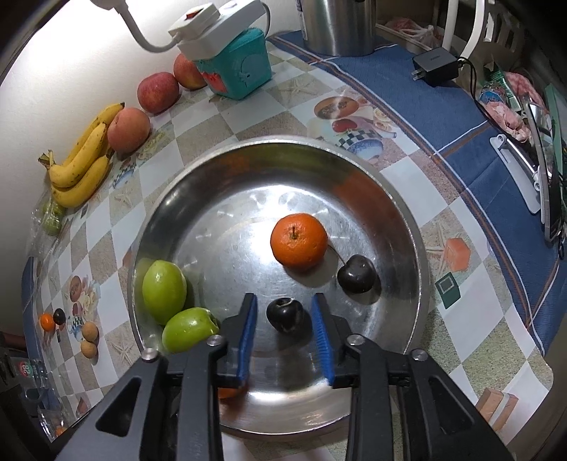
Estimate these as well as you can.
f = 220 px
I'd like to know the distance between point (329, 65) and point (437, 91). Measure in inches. My estimate is 6.3 inches.
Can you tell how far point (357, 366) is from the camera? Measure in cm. I'd say 6.3 centimeters.
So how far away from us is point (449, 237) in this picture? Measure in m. 0.144 meters from the camera.
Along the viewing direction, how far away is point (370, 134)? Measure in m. 0.183 meters or so.
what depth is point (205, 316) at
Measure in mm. 142 millimeters.
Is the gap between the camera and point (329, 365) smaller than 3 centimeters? No
